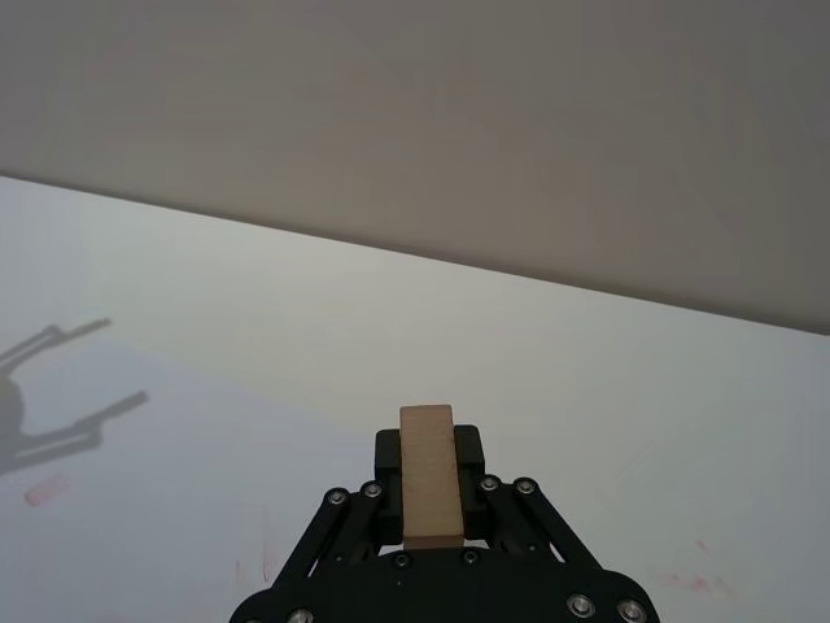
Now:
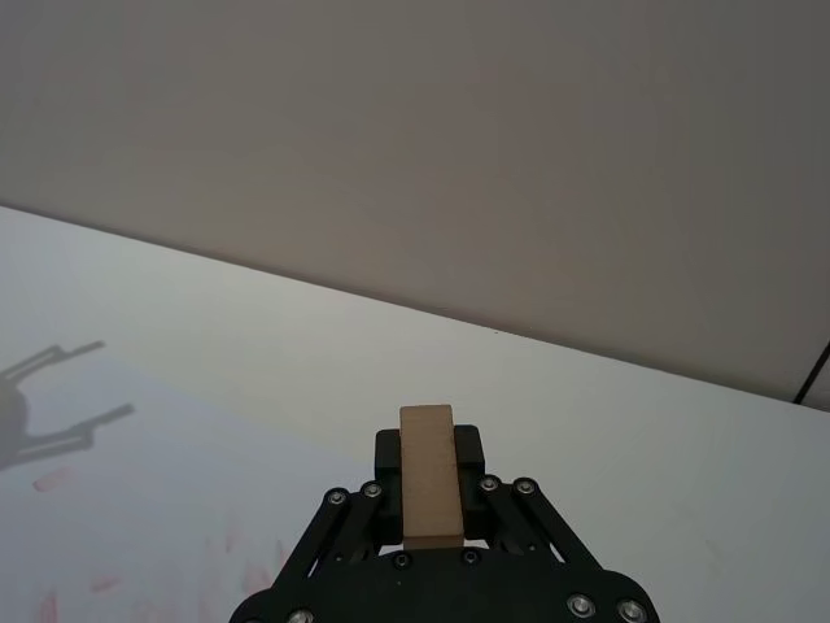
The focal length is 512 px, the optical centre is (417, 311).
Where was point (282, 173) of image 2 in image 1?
[299, 109]
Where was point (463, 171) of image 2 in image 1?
[523, 89]
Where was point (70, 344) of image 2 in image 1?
[69, 323]
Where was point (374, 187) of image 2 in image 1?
[411, 118]
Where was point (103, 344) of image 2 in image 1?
[107, 322]
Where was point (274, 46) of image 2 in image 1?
out of view
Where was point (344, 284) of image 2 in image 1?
[378, 240]
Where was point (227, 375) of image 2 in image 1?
[252, 352]
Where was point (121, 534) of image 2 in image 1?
[138, 550]
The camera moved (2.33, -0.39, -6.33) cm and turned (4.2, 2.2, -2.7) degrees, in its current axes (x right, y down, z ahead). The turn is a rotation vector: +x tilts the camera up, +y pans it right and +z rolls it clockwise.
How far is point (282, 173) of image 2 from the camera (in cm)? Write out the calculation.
In image 1: (299, 109)
Lens distortion: small
Corrected for the turn = (299, 109) rotated by (-4.2, -2.2, 2.7) degrees = (290, 144)
Shift in y = 144 - 173 = -29 px
Pixels from centre = 144 - 311 = -167 px
Depth = (focal length * move down - pixels from centre * move ahead) / shift = (512 * (-0.39) - (-167) * (-6.33)) / (-29) = (-199.68 - 1057.11) / (-29) = -1256.79 / (-29) = 43.3 cm
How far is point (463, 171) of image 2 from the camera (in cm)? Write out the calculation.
In image 1: (523, 89)
Lens distortion: small
Corrected for the turn = (523, 89) rotated by (-4.2, -2.2, 2.7) degrees = (509, 138)
Shift in x = 509 - 463 = 46 px
Pixels from centre = 509 - 417 = 92 px
Depth = (focal length * move right - pixels from centre * move ahead) / shift = (512 * 2.33 - 92 * (-6.33)) / 46 = (1192.96 - (-582.36)) / 46 = 1775.32 / 46 = 38.6 cm
